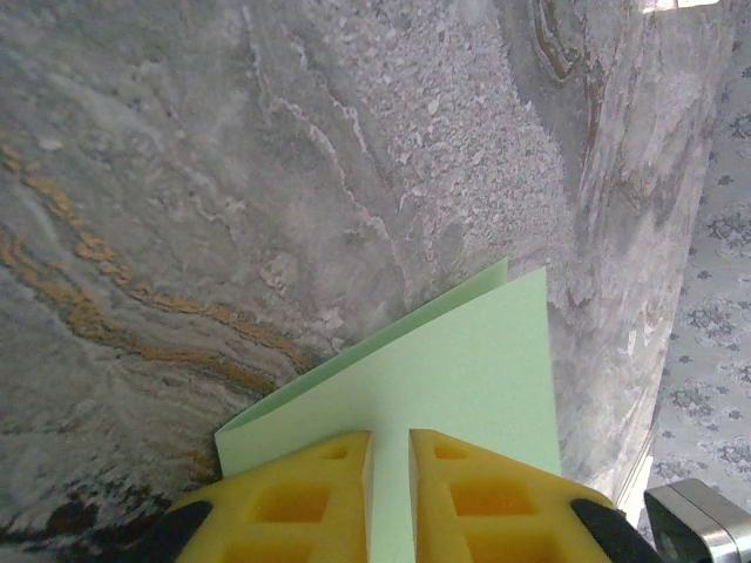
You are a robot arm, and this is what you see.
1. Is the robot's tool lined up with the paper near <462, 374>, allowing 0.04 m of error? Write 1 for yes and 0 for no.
1
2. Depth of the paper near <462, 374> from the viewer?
Approximately 0.129 m
